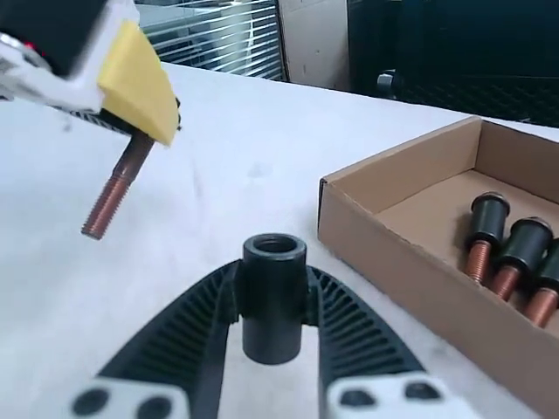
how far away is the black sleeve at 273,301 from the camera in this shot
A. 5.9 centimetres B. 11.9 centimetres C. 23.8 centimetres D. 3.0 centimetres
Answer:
B.
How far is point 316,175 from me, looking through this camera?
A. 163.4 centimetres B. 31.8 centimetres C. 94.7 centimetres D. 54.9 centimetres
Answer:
B.
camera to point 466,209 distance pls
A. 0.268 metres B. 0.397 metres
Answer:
A.
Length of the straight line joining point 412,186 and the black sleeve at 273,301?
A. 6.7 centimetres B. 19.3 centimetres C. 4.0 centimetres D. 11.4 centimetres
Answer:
B.
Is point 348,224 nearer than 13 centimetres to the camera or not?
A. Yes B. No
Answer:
B.
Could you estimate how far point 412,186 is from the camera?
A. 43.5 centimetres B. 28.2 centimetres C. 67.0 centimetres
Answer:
B.
